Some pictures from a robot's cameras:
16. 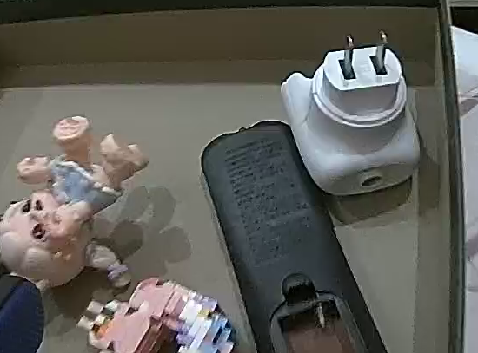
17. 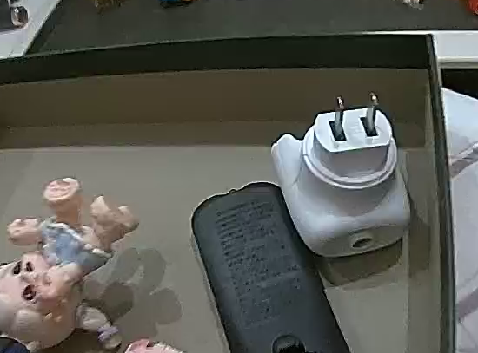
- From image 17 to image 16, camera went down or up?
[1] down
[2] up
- 1
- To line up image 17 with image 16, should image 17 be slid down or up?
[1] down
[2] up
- 2
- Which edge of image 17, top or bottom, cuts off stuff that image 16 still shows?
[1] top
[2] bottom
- 2
